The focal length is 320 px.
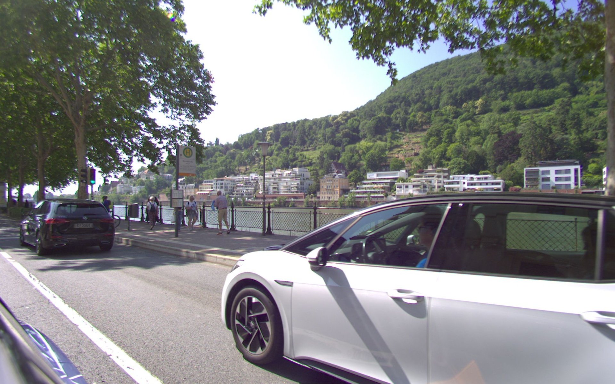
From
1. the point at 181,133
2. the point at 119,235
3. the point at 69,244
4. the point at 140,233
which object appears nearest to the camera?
the point at 69,244

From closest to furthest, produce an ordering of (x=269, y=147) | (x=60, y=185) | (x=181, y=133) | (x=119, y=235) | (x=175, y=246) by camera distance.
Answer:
(x=119, y=235)
(x=175, y=246)
(x=269, y=147)
(x=181, y=133)
(x=60, y=185)

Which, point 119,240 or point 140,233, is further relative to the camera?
point 140,233

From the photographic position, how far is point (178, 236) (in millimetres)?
14210

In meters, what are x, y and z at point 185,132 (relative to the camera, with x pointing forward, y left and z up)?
(24.20, 8.84, 4.30)

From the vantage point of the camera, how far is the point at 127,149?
25.2 m

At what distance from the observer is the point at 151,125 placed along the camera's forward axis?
2500 centimetres

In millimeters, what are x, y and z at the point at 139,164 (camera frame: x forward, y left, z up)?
(23089, 11788, 1852)

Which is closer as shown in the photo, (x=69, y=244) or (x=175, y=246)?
(x=69, y=244)

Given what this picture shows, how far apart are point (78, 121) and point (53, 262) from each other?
1644 centimetres

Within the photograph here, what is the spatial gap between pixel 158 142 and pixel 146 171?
10.8ft

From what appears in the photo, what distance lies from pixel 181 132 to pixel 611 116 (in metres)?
22.9

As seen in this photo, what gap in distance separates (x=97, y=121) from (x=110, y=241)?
17.8m

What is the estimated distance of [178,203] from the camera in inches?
477

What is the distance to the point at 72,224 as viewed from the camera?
8.15 metres

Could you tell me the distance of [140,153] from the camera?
24214 millimetres

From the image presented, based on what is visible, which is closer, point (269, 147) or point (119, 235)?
point (119, 235)

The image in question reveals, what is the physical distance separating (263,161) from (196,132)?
47.1 feet

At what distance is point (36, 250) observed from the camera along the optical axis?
28.6 feet

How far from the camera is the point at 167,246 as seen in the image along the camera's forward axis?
10.3 m

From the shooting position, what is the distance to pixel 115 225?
898 cm

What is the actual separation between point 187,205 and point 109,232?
640 cm

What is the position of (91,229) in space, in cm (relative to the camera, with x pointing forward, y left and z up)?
(853, 563, -101)
